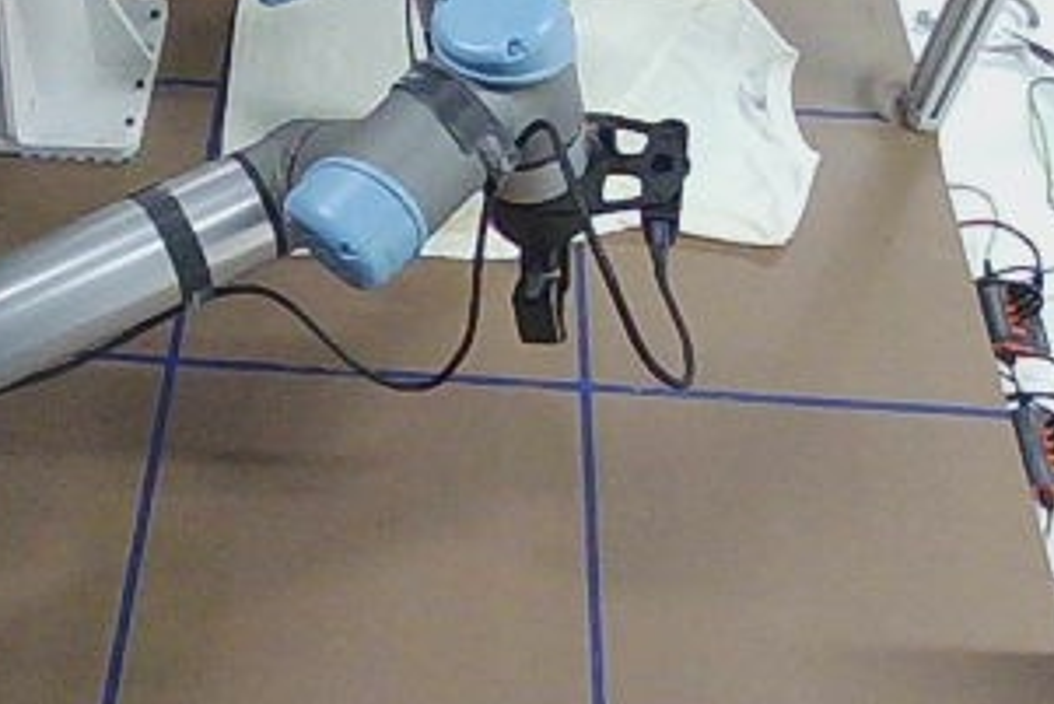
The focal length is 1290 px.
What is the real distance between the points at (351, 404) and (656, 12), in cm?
67.4
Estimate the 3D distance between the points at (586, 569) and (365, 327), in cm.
32.7
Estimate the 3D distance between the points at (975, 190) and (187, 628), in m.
1.069
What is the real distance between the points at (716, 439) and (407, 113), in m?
0.604
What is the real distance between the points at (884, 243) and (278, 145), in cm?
79.6
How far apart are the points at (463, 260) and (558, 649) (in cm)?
43.1
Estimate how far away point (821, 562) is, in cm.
112.5
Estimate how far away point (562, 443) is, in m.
1.198
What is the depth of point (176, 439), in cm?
119.7
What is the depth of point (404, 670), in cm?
106.5
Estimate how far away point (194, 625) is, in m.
1.089
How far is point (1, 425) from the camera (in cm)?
120.3
